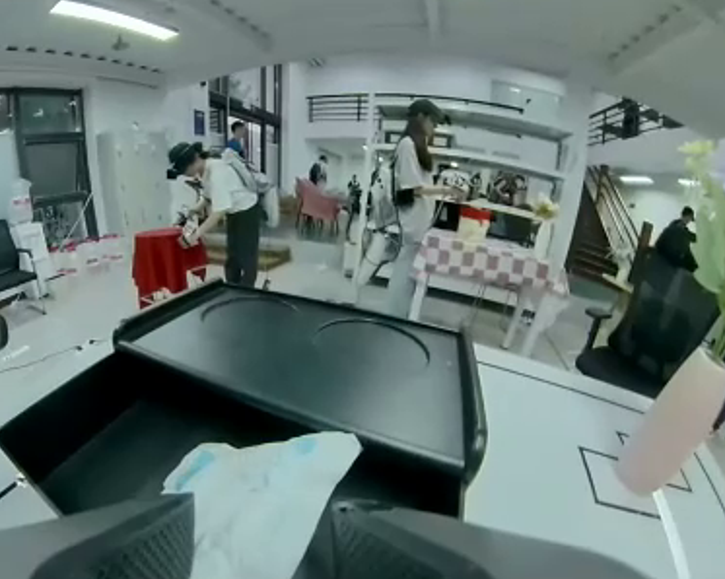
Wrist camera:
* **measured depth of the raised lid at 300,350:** 0.2 m
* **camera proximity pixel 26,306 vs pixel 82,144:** pixel 26,306
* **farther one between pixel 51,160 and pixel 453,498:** pixel 51,160
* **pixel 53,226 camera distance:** 2.6 m
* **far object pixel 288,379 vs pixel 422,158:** pixel 422,158
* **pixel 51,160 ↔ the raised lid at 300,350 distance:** 4.8 m
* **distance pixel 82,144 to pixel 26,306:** 2.5 m
